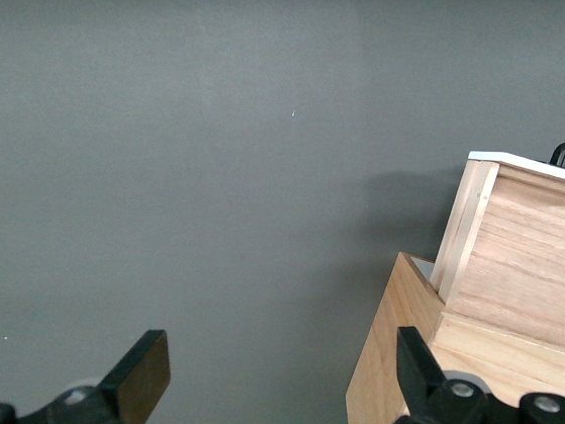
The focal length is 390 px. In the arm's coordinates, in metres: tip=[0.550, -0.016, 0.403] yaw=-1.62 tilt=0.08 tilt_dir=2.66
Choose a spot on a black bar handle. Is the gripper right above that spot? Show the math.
Black bar handle: at (561, 151)
Where the gripper would land: (312, 202)
Gap right in the picture ≈ 0.267 m
Gap up in the picture ≈ 0.073 m
Picture right, in the arm's axes = (cos(yaw), sin(yaw)) = (cos(-1.62), sin(-1.62)) = (-0.049, -0.999)
Picture up, in the arm's axes = (-sin(yaw), cos(yaw)) = (0.999, -0.049)
Move = gap right * picture right + gap up * picture up = 0.267 * (-0.049, -0.999) + 0.073 * (0.999, -0.049) = (0.060, -0.270) m
Goal = tip + move = (0.550, -0.016) + (0.060, -0.270) = (0.610, -0.286) m
Distance to move = sqrt(0.060^2 + (-0.270)^2) = 0.277 m
Lined up (within 0.02 m)? 0.277 >= 0.02, so no
